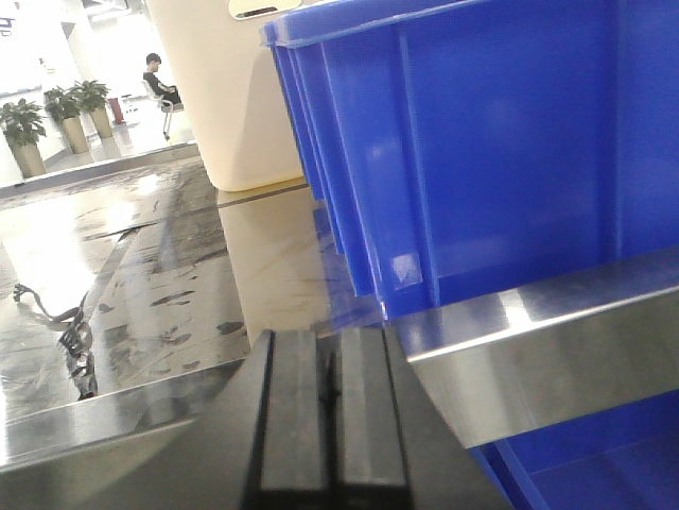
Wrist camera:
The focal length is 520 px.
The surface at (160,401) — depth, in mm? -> 250 mm
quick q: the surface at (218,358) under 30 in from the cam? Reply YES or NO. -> YES
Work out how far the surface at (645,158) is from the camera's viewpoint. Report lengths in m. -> 0.266 m
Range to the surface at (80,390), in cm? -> 29.9 cm
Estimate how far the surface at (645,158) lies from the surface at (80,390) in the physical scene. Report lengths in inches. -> 12.9 in
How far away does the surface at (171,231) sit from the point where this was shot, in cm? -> 54.2 cm
